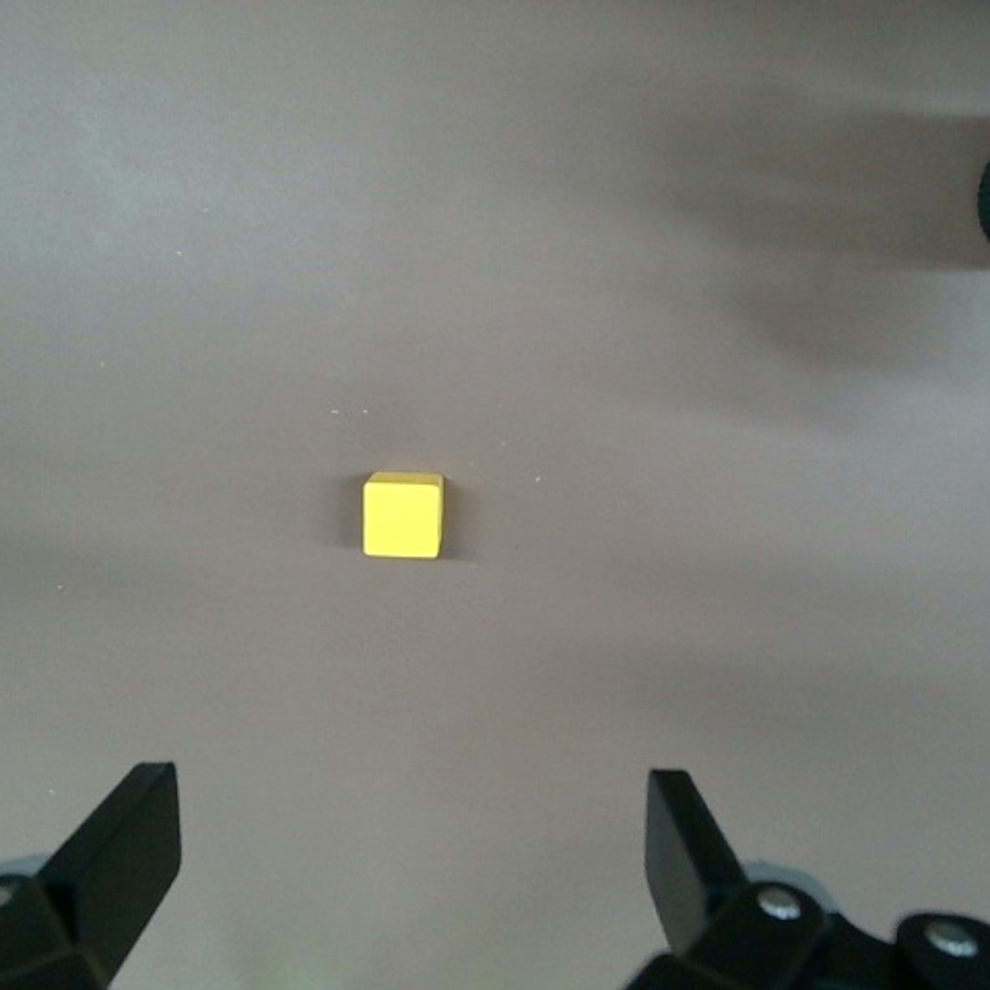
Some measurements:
What tool-frame translation puts the tip on the yellow block?
1: right by 3 centimetres, then up by 2 centimetres, then forward by 36 centimetres
2: left by 3 centimetres, then up by 2 centimetres, then forward by 36 centimetres
2
